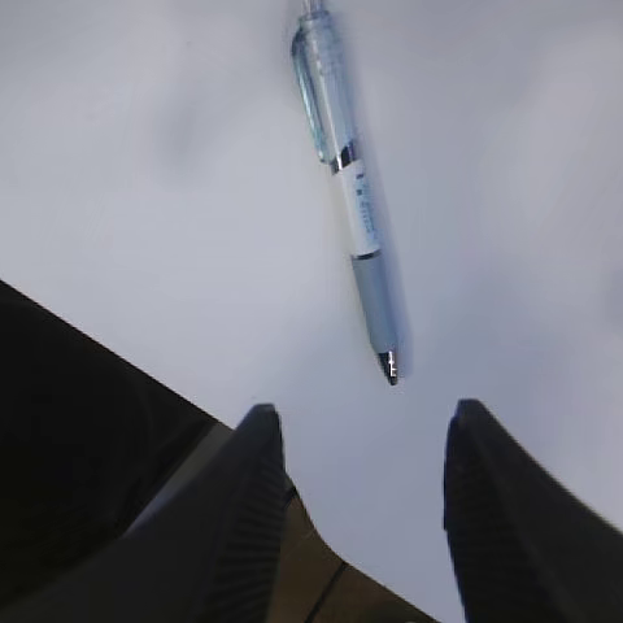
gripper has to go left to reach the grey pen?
yes

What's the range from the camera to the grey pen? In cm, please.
approximately 21.4 centimeters

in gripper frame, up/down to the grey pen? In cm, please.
up: 5.8 centimeters

